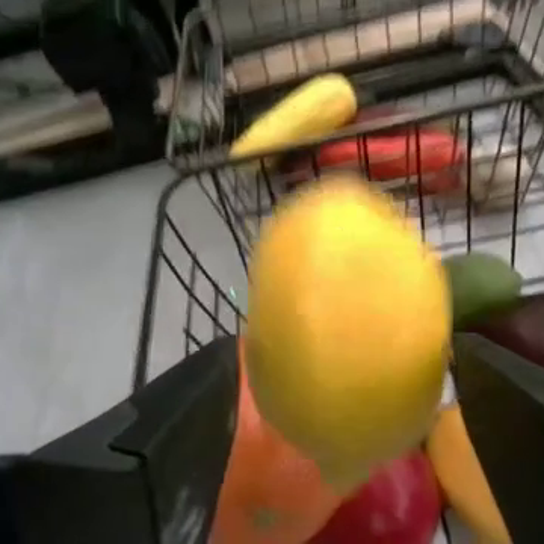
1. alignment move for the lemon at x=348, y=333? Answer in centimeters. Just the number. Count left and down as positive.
+0.2, -1.1
